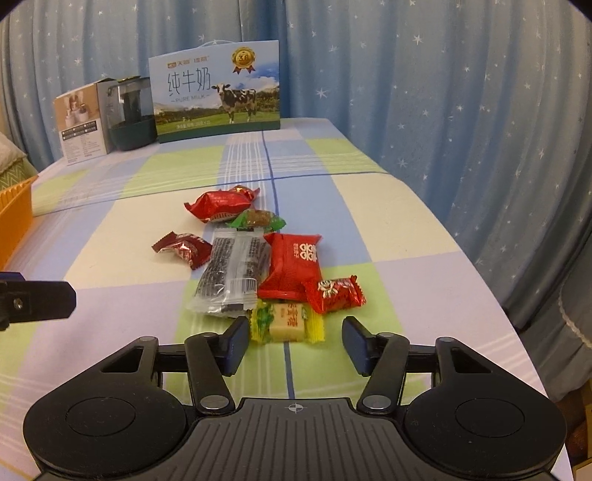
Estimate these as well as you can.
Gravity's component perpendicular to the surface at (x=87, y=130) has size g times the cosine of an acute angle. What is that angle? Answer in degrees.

88

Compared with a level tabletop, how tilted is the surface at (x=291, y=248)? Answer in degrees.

5

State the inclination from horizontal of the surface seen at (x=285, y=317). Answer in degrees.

6

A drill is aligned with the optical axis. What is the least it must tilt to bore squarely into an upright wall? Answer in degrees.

37

